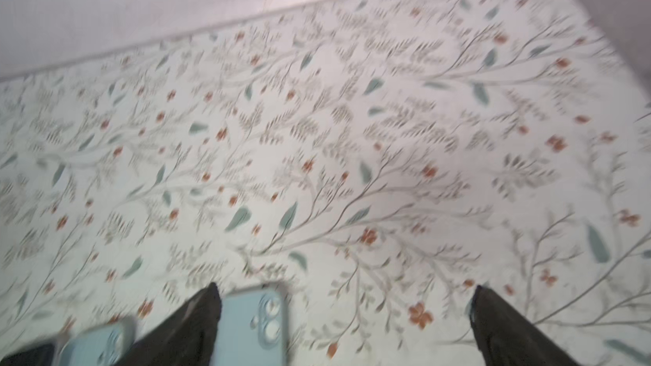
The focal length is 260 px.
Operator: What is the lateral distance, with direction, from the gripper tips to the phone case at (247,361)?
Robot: 88 millimeters left
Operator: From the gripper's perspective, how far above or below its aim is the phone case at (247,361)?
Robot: 170 millimeters down
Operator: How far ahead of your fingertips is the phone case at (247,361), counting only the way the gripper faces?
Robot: 69 millimeters
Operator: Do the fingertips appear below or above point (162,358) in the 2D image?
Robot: above
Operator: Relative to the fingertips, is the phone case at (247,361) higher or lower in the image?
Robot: lower
